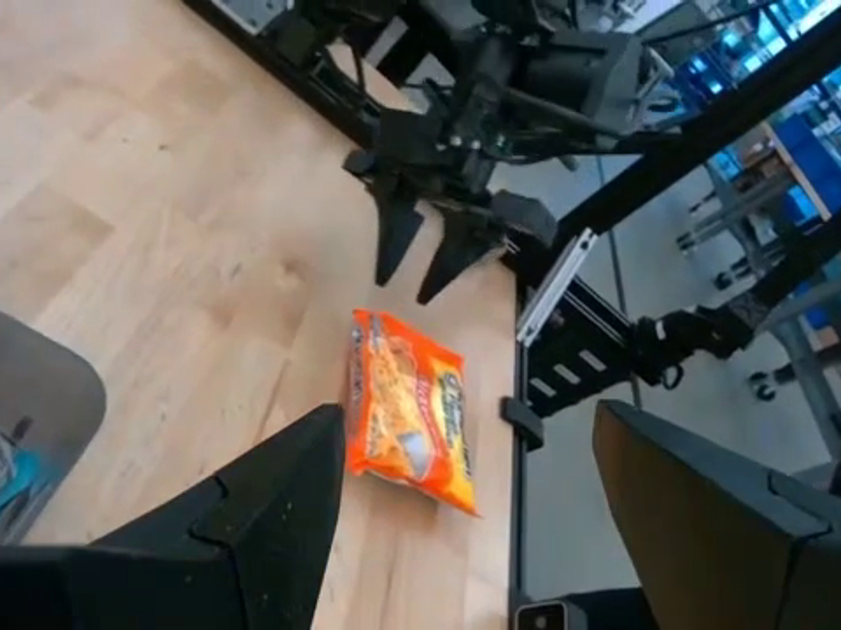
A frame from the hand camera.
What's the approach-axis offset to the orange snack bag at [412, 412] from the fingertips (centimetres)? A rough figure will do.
roughly 26 cm
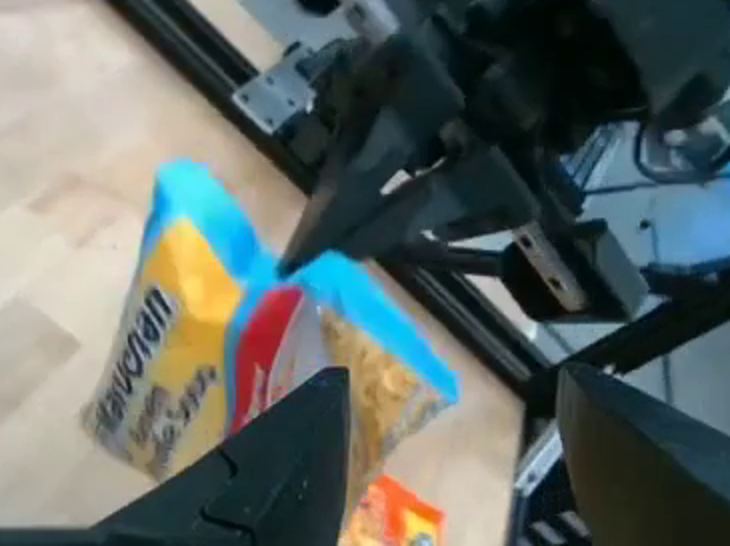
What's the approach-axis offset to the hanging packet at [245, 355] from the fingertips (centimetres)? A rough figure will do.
roughly 8 cm
